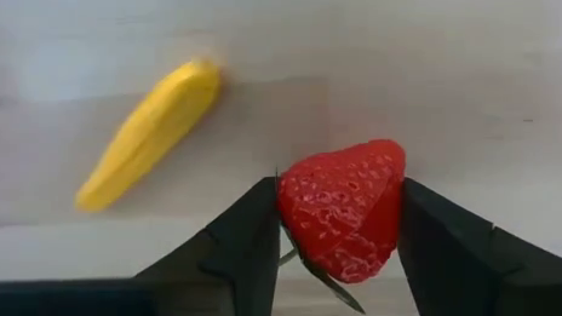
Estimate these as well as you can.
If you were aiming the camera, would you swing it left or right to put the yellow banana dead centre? left
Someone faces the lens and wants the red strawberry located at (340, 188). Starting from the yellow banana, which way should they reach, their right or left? left
